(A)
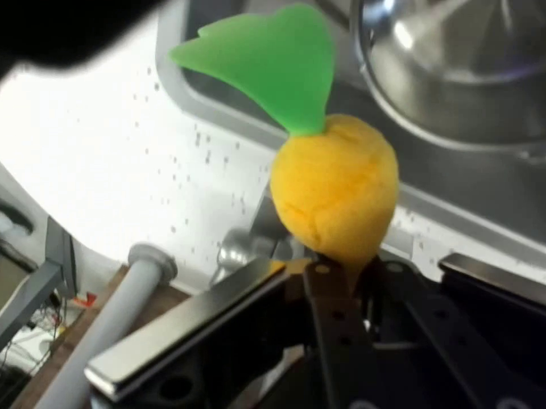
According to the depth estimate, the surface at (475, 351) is 8.5 centimeters from the camera.
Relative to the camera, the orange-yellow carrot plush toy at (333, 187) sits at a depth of 13.3 centimeters.
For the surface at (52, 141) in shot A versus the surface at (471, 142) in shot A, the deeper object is the surface at (52, 141) in shot A.
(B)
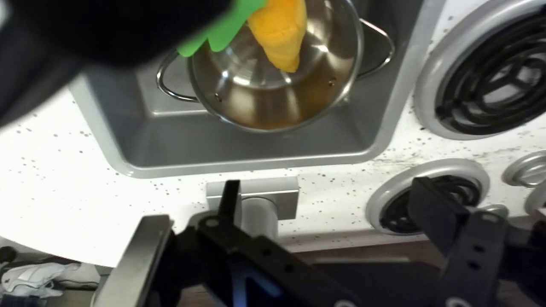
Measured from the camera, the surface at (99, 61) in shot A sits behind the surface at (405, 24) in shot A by 5.1 centimeters.
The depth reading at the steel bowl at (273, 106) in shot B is 26.4 centimeters.
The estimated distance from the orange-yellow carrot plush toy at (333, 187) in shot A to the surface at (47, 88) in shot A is 22.6 centimeters.
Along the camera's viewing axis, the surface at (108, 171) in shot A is 30.0 centimeters out.
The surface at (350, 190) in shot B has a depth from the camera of 33.8 centimeters.
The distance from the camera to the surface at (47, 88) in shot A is 26.9 centimeters.
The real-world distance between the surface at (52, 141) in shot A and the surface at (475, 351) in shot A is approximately 30.4 centimeters.
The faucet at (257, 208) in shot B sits 31.2 centimeters from the camera.
